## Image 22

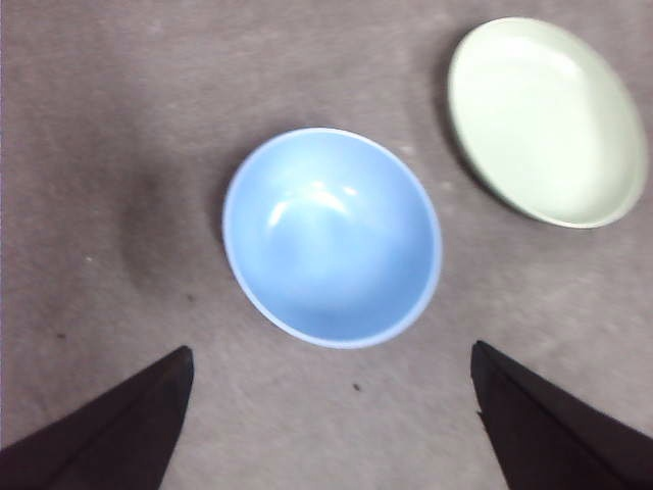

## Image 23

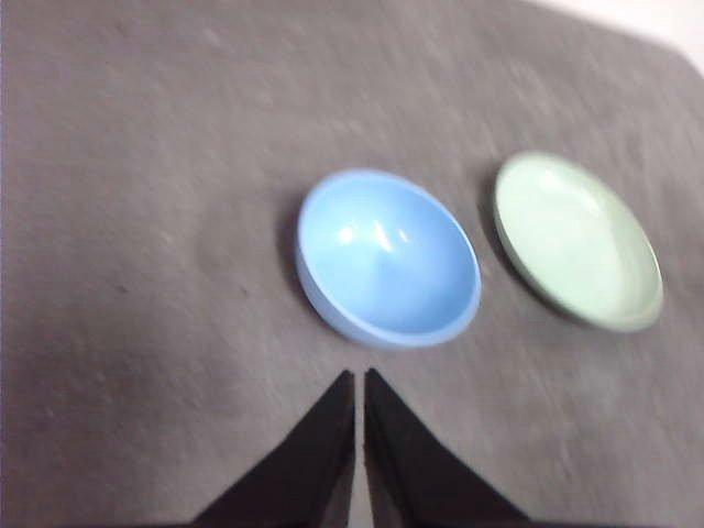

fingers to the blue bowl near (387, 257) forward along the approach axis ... 26.2 cm.
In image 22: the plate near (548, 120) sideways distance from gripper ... 19.6 cm right.
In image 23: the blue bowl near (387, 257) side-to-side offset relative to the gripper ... 2.0 cm right.
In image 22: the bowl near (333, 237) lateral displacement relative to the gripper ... 0.2 cm left.
